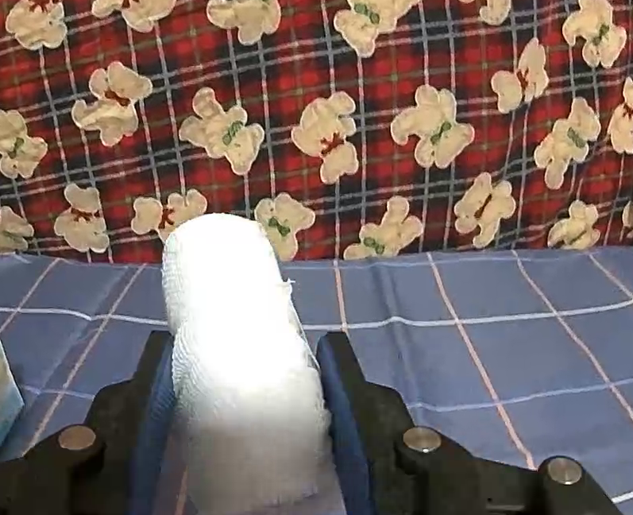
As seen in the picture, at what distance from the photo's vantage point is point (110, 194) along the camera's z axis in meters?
0.418

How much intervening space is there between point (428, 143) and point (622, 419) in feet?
0.922

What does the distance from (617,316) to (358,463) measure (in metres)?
0.368

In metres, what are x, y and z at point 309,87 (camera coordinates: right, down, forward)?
(-0.004, -0.144, 0.397)

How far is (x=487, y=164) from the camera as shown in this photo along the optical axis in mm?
430

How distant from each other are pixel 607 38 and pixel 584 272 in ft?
0.745

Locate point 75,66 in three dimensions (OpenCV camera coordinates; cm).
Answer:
(-20.1, -16.2, 35.4)

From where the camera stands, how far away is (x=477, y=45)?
0.381m

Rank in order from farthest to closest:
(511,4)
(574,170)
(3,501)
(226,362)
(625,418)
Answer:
(574,170)
(511,4)
(625,418)
(226,362)
(3,501)

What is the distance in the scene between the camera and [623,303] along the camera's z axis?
0.371 meters

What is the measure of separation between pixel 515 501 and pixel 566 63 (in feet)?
1.442

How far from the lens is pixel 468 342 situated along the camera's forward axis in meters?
0.339

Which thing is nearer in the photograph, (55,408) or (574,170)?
(55,408)

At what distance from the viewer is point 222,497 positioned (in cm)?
9.3

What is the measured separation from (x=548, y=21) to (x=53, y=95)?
17.74 inches

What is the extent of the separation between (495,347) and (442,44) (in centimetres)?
25.1

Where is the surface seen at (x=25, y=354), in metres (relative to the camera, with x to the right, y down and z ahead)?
(-0.207, 0.074, 0.304)

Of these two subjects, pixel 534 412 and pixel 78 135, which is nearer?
pixel 534 412

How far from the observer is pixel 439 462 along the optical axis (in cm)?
7.7

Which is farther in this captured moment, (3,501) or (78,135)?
(78,135)

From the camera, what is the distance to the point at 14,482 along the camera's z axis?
66 mm

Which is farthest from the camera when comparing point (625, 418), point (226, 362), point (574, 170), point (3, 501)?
point (574, 170)

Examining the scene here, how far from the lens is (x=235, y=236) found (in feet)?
0.421
